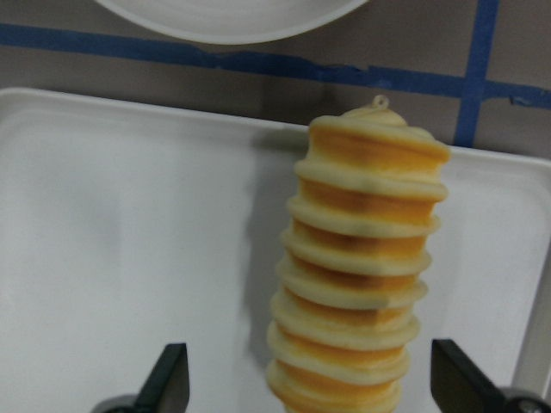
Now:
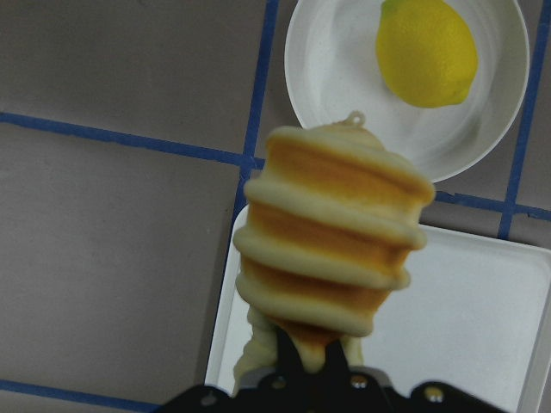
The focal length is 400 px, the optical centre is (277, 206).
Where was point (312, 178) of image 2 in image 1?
moved
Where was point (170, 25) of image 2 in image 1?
out of view
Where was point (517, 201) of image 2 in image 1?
[489, 76]
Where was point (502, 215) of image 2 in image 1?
[461, 103]
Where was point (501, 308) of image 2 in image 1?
[465, 273]
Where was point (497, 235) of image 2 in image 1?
[453, 137]
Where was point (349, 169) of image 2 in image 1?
moved
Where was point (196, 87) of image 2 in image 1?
out of view
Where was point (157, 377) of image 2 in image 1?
out of view
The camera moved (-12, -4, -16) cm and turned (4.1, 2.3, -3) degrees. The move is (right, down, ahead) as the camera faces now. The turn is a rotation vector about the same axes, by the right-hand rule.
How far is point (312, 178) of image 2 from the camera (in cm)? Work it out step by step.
Same point in image 1: it moved, so can't triangulate
Depth by eye ≈ 14.0 cm
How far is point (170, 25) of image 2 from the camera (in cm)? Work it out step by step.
Same point in image 1: out of view, so can't triangulate
Depth by eye ≈ 33.8 cm
